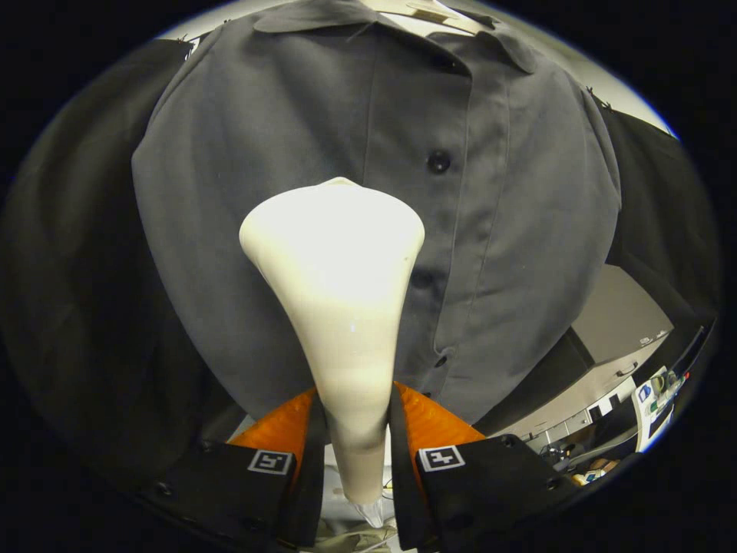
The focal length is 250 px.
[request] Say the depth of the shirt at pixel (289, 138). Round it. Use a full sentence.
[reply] The camera is separated from the shirt at pixel (289, 138) by 14 centimeters.
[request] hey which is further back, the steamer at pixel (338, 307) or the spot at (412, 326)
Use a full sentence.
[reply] Of the steamer at pixel (338, 307) and the spot at (412, 326), the one sitting further away is the spot at (412, 326).
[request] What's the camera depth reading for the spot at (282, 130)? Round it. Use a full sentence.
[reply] The distance between the lens and the spot at (282, 130) is 14 centimeters.
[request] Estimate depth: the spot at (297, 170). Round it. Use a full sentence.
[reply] The spot at (297, 170) appears at a camera distance of 15 centimeters.
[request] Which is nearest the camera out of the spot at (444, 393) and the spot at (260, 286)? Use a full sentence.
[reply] In the comparison between the spot at (444, 393) and the spot at (260, 286), the closer to the camera is the spot at (260, 286).
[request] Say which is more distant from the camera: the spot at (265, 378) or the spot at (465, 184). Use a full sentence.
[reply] In terms of distance to the camera, between the spot at (265, 378) and the spot at (465, 184) the larger belongs to the spot at (265, 378).
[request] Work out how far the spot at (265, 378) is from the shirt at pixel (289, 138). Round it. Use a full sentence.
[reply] As the crow flies, the spot at (265, 378) to the shirt at pixel (289, 138) is 25 centimeters.
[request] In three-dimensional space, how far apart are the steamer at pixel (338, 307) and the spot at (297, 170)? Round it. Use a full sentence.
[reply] A straight line from the steamer at pixel (338, 307) to the spot at (297, 170) would be 11 centimeters long.
